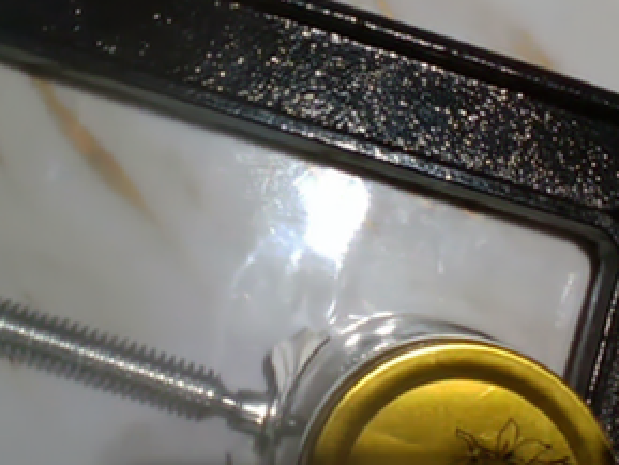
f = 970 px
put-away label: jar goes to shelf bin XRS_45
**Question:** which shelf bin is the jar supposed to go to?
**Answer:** bin XRS_45

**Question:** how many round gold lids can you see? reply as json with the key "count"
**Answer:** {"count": 1}

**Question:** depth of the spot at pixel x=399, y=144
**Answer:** 0.300 metres

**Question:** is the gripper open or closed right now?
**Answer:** can't tell, no gripper in view

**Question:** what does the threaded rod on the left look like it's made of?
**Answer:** it looks like it's made of shiny silver metal.

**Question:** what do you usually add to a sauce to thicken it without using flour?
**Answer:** a cornstarch slurry

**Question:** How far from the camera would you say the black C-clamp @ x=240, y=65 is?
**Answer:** 0.299 metres

